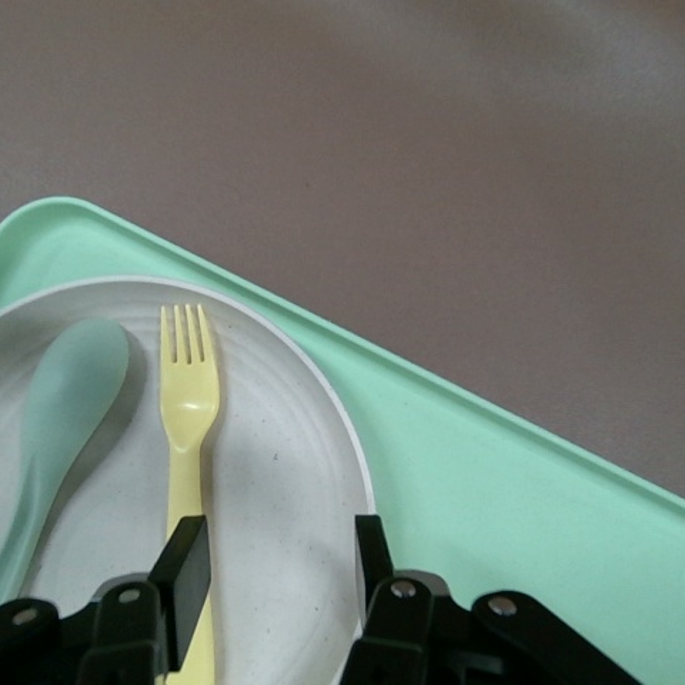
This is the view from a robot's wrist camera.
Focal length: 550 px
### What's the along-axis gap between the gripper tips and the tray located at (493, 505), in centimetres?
Around 5.5 cm forward.

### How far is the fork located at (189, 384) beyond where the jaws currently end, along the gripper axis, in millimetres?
That'd be 51 mm.

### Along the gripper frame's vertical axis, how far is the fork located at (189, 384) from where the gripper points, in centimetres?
You'd move 3.9 cm up.

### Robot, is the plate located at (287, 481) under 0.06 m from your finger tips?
Yes.

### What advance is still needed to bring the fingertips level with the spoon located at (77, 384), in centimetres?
4.5 cm more.

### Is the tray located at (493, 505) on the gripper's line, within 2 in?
No.

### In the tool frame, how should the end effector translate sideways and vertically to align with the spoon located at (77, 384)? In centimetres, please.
Shift 7.7 cm left and 4.0 cm up.

